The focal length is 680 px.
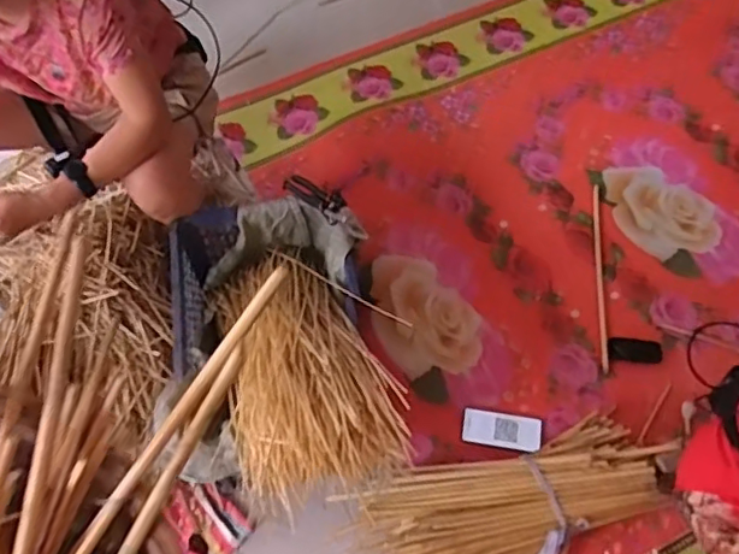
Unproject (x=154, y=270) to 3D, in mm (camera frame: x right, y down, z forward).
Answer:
(-475, -15, 1497)

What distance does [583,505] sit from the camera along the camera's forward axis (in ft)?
3.85

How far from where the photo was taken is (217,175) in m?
1.79

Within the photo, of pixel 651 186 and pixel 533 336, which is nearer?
pixel 533 336

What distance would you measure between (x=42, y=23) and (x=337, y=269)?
0.65 m

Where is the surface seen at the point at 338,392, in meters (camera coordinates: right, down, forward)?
(-0.048, 0.178, 1.051)

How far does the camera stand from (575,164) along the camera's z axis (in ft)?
5.71

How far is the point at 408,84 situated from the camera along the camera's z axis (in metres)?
1.94

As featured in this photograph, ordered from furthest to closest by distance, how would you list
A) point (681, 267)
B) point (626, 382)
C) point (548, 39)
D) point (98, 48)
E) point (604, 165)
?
point (548, 39)
point (604, 165)
point (681, 267)
point (626, 382)
point (98, 48)

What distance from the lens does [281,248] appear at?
144.5cm

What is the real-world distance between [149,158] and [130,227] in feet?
1.03

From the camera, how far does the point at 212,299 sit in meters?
1.45

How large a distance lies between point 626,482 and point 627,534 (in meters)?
0.12

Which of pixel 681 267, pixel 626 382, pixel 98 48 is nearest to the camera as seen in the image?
pixel 98 48

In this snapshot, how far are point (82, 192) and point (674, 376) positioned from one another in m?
1.21

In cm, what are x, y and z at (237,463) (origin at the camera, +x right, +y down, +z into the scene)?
(-20.7, 29.2, 106.3)

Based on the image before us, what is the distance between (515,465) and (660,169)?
3.009 feet

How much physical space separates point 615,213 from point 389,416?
3.065ft

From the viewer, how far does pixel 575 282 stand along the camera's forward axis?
1.56 meters

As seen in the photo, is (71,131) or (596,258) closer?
(71,131)

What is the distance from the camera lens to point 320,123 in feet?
6.08

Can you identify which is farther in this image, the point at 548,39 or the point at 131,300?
the point at 548,39

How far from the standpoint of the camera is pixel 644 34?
203.5cm
